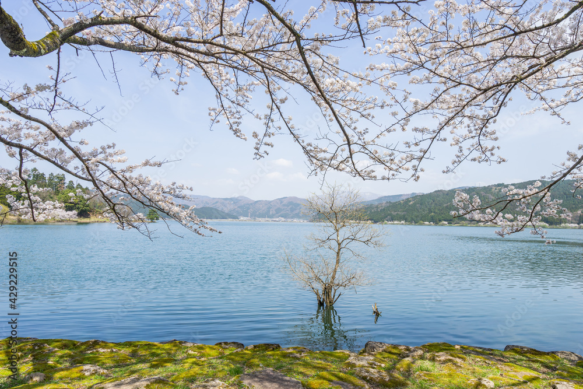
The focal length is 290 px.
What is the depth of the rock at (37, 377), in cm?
500.8
